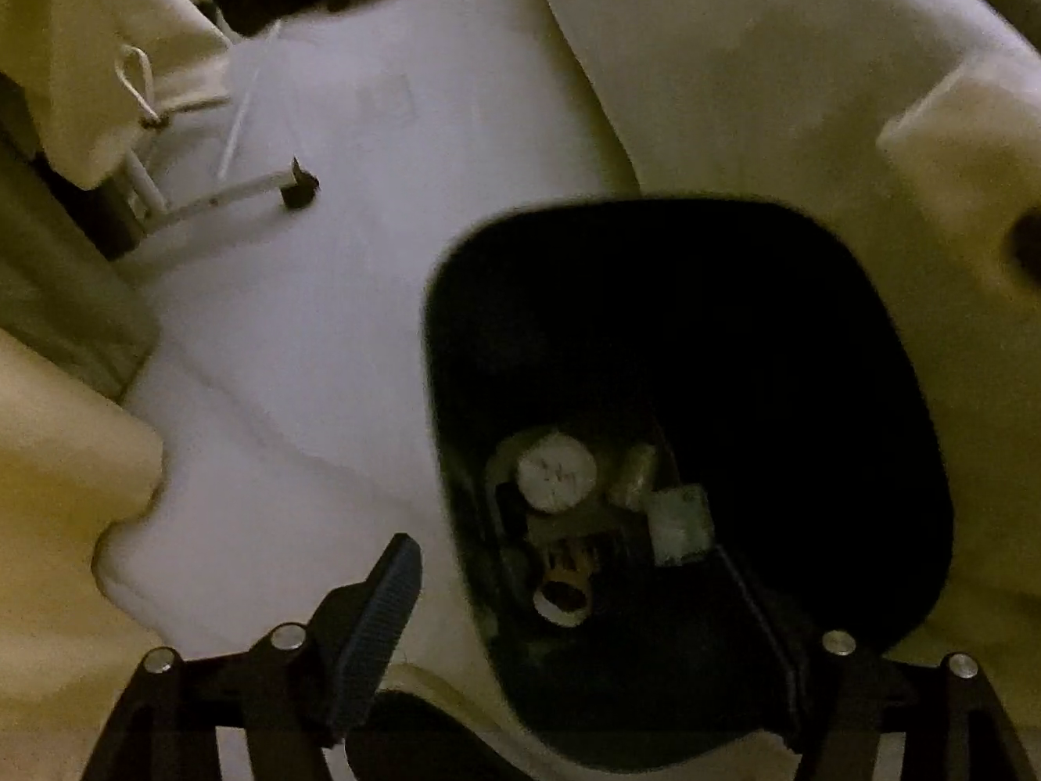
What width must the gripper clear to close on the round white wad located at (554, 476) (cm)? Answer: I'd say 6.7 cm.
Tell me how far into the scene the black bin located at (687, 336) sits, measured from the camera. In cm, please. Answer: 30.0 cm, roughly.
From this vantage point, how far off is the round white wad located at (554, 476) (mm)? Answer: Its depth is about 397 mm.
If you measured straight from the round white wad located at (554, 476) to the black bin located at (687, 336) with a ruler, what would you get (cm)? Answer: roughly 16.5 cm
